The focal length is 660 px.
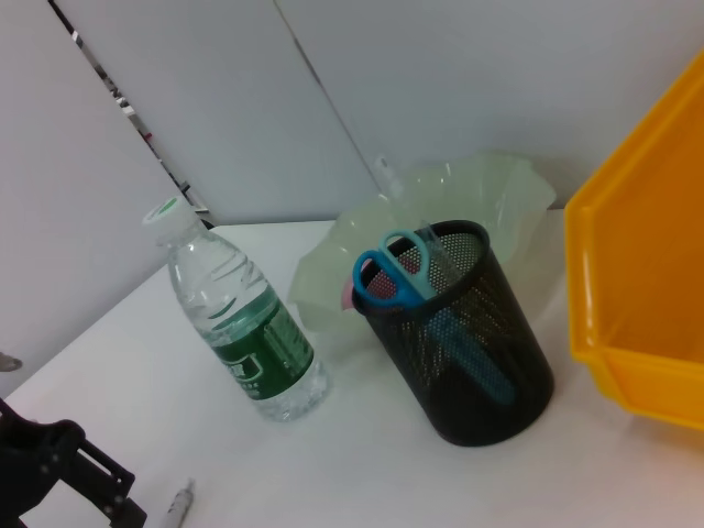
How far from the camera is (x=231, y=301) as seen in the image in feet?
1.473

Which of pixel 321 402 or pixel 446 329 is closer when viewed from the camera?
pixel 446 329

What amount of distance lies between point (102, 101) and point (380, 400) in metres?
0.671

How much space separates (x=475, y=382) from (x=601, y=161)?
22.7cm

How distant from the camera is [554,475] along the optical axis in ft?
1.125

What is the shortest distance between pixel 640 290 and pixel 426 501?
16.1cm

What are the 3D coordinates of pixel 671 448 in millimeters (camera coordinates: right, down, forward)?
(150, 88, 323)

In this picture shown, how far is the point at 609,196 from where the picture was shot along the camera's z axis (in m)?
0.310

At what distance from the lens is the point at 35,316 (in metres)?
0.896

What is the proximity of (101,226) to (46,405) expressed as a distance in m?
0.277

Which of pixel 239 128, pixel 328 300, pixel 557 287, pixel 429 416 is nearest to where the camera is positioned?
pixel 429 416

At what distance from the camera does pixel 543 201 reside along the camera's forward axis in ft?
1.567

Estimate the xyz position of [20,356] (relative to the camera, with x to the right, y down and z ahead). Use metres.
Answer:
(-0.447, 0.120, 0.887)

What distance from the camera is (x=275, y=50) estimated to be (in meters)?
0.658

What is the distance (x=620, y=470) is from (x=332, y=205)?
0.517 meters

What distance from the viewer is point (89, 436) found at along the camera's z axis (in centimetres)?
64.4

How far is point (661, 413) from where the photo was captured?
303 millimetres

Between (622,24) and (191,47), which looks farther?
(191,47)

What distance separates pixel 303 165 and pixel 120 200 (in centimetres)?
33.0

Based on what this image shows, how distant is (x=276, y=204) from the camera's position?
87.8cm

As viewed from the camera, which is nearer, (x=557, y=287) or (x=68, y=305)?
(x=557, y=287)

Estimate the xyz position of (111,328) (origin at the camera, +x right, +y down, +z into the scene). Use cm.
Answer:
(-32.2, 8.1, 87.1)

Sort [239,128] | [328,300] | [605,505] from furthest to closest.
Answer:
[239,128] → [328,300] → [605,505]
